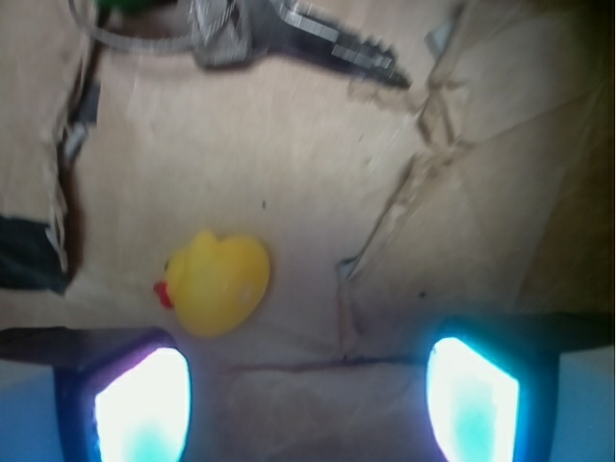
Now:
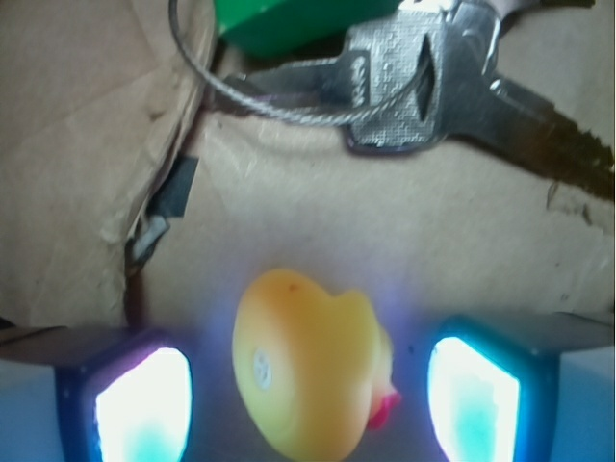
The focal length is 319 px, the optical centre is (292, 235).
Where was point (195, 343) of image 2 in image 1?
[115, 213]
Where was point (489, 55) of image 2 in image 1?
out of view
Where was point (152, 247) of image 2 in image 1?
[78, 148]
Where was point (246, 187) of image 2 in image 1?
[135, 100]
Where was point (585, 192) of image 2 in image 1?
[376, 81]
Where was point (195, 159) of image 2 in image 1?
[99, 85]
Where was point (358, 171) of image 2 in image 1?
[210, 82]
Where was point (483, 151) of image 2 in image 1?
[297, 60]
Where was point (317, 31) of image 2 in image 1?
out of view
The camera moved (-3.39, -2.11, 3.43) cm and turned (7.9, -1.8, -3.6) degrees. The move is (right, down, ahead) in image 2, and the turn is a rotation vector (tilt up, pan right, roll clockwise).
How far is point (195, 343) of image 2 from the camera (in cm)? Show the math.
Match in image 1: (115, 213)
Lens distortion: small
Corrected for the turn = (115, 213) rotated by (-7.9, 1.8, 3.6) degrees = (129, 246)
Shift in y = 246 - 343 = -97 px
Pixels from centre = 246 - 235 = 11 px
Depth = (focal length * move down - pixels from centre * move ahead) / shift = (319 * (-2.11) - 11 * 3.43) / (-97) = (-673.09 - 37.73) / (-97) = -710.82 / (-97) = 7.3 cm
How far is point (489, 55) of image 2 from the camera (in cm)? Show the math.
Match in image 1: out of view, so can't triangulate
Depth by eye ~ 5.8 cm
